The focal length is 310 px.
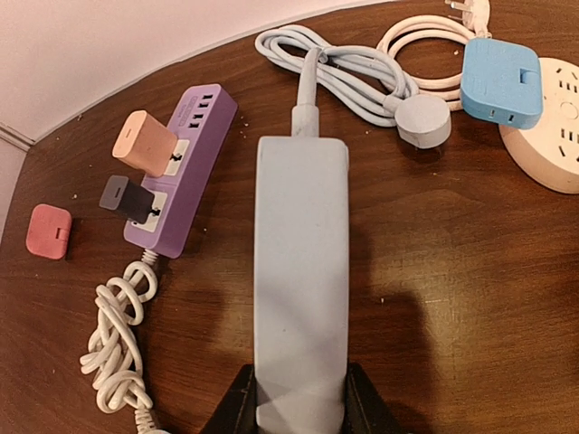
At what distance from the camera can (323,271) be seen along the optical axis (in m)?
0.08

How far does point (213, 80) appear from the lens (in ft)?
1.02

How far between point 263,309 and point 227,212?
0.557 ft

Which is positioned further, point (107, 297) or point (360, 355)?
point (107, 297)

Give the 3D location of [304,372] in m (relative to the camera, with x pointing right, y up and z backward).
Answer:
(0.003, -0.044, -0.078)

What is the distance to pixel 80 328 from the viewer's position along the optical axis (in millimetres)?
270

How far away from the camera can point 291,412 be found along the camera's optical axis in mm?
76

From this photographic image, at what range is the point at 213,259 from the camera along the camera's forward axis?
233mm

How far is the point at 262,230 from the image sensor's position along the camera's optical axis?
0.280ft

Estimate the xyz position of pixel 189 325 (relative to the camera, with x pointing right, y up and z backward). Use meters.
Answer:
(-0.082, -0.087, -0.223)

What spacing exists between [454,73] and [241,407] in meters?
0.26

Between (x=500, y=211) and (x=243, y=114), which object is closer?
(x=500, y=211)

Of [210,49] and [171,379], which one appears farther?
[210,49]

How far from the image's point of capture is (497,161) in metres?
0.18

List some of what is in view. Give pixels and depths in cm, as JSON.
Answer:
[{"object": "long pale power strip", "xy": [300, 272], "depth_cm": 8.3}]

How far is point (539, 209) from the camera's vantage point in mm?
158

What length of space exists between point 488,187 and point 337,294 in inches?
6.15

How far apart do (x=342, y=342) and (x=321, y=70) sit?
215mm
